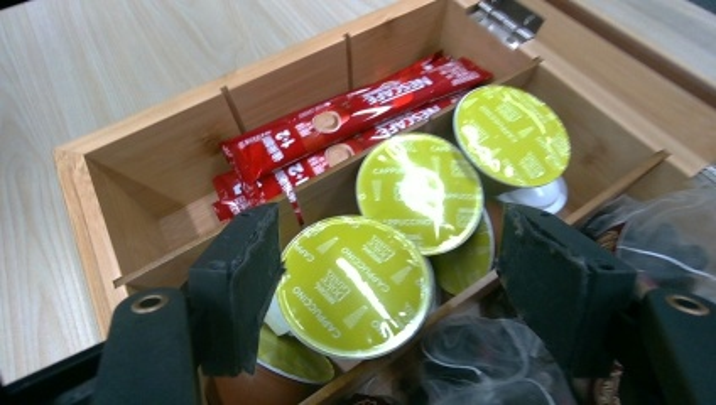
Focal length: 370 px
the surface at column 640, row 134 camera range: 6in.
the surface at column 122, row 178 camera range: 7in.
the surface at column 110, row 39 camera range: 12in.
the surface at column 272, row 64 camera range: 7in.
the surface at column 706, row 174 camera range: 6in.
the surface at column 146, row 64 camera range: 12in.
